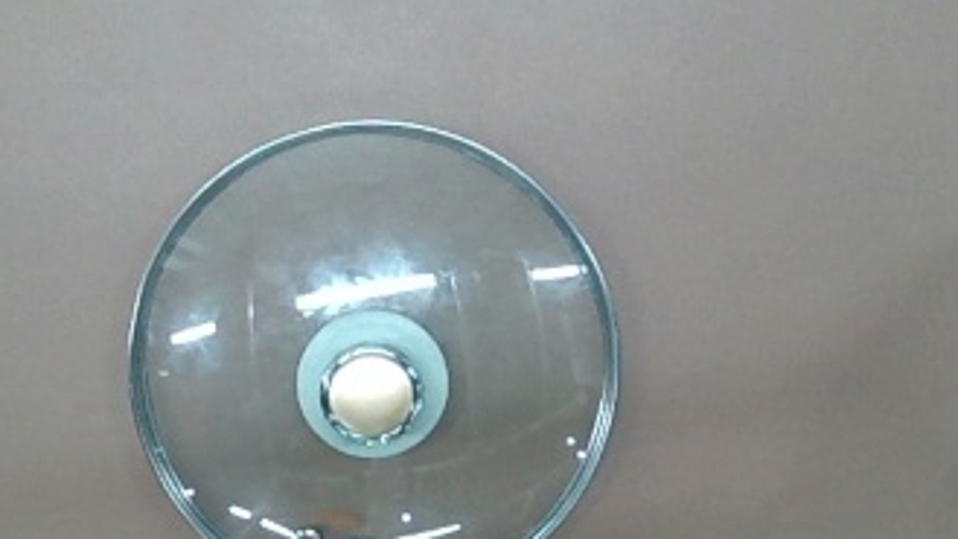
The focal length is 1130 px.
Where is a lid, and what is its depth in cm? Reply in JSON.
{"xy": [377, 351], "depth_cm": 52.8}
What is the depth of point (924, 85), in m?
0.53
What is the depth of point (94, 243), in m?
0.54
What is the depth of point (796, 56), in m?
0.53
